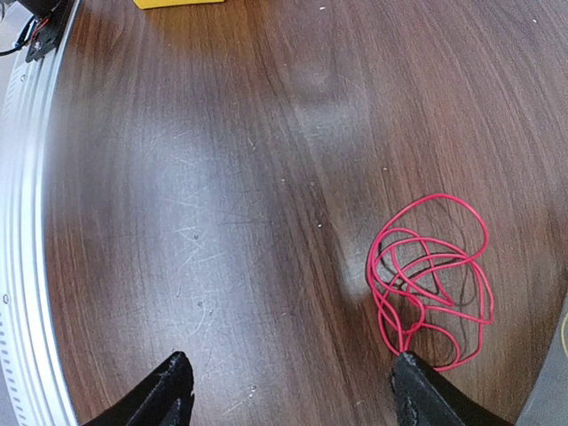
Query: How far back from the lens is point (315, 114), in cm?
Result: 18.8
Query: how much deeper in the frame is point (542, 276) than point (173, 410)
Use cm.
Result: 7.0
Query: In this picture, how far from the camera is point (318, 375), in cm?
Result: 16.2
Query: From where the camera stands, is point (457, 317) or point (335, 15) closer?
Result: point (457, 317)
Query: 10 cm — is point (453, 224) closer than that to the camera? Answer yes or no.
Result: No
